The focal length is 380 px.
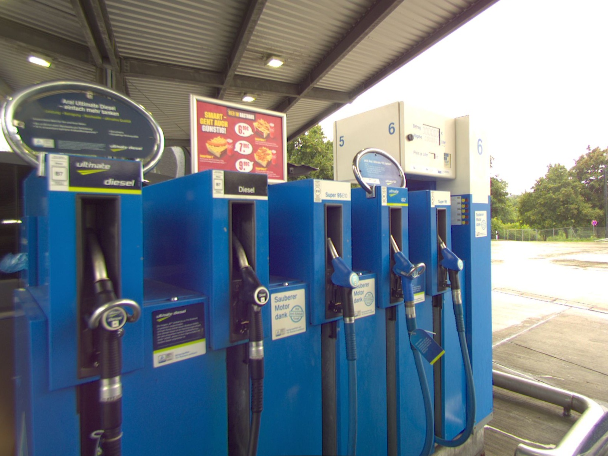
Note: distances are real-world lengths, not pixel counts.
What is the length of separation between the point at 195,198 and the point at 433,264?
12416 millimetres

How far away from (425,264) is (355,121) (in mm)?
12790

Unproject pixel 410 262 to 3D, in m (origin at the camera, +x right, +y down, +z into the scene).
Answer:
(4.19, 1.30, 14.65)

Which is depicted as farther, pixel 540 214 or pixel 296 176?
pixel 540 214

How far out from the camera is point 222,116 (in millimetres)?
1341

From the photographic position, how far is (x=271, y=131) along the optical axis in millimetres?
1492

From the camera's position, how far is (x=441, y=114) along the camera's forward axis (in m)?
1.80

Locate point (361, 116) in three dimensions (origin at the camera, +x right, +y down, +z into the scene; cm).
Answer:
(33, -62, 217)

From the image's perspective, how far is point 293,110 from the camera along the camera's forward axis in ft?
5.45

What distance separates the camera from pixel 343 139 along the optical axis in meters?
2.22

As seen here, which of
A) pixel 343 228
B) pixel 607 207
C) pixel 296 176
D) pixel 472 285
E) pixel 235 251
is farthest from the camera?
pixel 607 207

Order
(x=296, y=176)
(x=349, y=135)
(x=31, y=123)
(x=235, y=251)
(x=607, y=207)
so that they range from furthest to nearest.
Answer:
(x=607, y=207)
(x=31, y=123)
(x=235, y=251)
(x=349, y=135)
(x=296, y=176)

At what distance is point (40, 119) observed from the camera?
43.3ft

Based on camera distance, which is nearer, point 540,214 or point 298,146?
point 298,146

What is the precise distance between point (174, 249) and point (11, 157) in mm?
947

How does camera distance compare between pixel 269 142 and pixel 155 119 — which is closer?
pixel 155 119

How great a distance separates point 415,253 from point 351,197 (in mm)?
19185

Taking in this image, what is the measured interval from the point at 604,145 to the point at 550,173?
342 inches

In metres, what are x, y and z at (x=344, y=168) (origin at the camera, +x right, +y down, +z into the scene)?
(0.21, -0.29, 1.89)

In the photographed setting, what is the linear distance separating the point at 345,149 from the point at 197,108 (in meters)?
1.03

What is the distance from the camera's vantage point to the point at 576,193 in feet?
154

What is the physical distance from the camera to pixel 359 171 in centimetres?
190

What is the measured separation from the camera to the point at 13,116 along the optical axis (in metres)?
13.1
